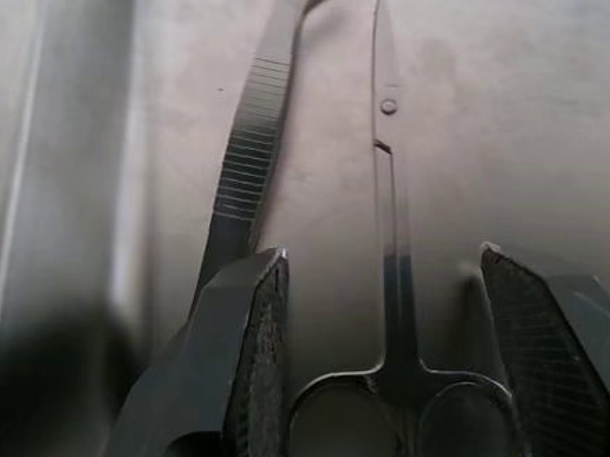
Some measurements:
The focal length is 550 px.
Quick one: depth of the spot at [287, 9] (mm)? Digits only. 127
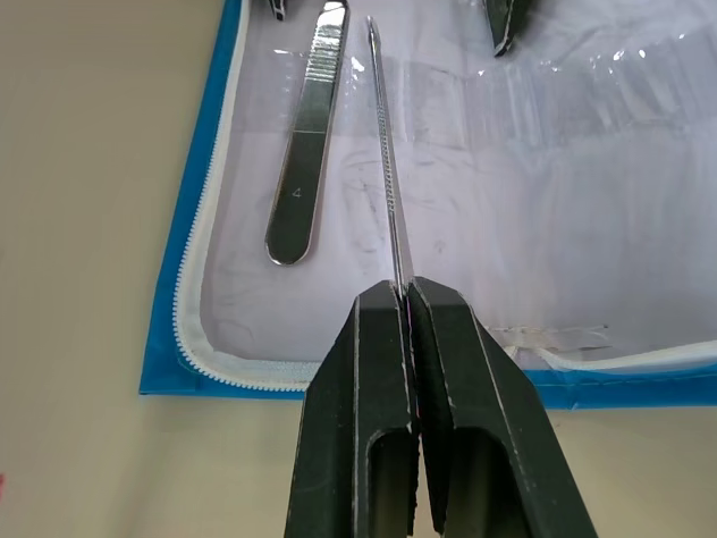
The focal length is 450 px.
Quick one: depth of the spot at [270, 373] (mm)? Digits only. 100
